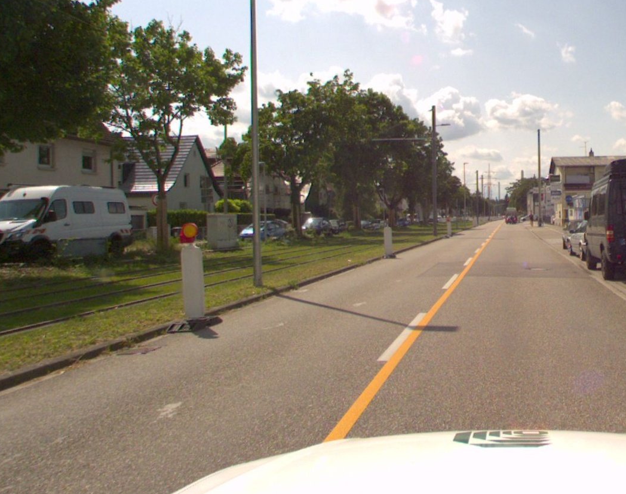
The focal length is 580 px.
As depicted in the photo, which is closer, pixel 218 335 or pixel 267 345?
pixel 267 345

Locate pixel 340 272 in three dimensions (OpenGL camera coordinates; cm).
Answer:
(90, -70, -1658)

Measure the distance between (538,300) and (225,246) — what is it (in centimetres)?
2239

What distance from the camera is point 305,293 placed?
480 inches

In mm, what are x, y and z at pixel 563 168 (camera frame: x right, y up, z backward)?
(28889, 8887, -62352)

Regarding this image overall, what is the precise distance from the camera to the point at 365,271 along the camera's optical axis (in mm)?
16552

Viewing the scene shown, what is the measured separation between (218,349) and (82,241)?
15.6 m

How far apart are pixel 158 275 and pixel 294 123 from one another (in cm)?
2427

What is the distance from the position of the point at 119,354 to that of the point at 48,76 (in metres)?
13.3

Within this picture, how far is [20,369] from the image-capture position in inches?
277

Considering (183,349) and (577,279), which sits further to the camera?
(577,279)

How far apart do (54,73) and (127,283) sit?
6887 millimetres

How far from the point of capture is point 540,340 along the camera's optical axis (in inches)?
254

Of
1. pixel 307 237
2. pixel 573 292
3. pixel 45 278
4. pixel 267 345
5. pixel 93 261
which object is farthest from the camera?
pixel 307 237

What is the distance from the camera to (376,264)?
1918 centimetres

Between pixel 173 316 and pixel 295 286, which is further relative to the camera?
pixel 295 286

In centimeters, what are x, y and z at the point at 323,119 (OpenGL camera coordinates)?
(100, 848, -4013)

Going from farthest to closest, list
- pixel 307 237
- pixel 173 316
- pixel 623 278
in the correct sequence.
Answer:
pixel 307 237 > pixel 623 278 > pixel 173 316

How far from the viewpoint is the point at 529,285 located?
460 inches

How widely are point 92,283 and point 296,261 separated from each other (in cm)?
698

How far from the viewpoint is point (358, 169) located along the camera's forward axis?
175ft

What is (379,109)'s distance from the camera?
2229 inches

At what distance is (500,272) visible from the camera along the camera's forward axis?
14220 mm
